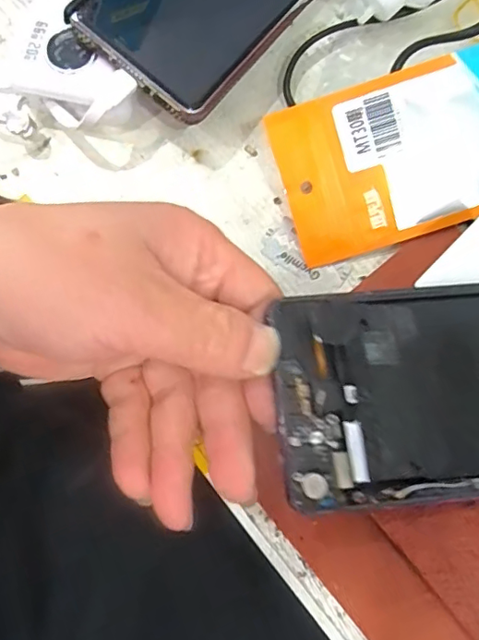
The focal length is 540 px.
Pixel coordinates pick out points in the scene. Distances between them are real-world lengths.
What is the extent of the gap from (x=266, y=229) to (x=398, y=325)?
87mm

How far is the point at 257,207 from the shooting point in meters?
0.257

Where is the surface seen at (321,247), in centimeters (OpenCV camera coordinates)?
(3.8, -3.4, 25.0)

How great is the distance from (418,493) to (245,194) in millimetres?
148

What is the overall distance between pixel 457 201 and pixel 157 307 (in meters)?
0.149

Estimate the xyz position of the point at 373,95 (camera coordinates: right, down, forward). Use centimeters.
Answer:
(5.7, -9.6, 22.8)

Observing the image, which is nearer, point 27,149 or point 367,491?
point 367,491

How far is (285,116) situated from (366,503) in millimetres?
157

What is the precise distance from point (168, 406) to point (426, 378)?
94 millimetres

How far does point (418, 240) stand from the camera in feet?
0.814

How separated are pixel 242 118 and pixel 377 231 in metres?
0.088

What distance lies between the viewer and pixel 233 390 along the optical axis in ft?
0.650

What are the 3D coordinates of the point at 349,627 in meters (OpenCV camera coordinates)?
(0.044, 0.122, 0.227)

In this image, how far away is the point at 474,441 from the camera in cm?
19.1

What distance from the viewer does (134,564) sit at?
329mm

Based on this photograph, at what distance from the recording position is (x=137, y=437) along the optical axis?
0.203 m

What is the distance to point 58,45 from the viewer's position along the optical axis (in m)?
0.241

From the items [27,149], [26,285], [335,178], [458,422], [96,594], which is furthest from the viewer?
[96,594]

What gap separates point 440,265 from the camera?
219 mm

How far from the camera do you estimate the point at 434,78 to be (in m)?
0.227

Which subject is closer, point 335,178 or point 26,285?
point 26,285

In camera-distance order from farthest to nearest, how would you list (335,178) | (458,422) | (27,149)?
(27,149) → (335,178) → (458,422)

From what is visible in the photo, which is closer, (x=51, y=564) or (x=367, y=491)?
(x=367, y=491)
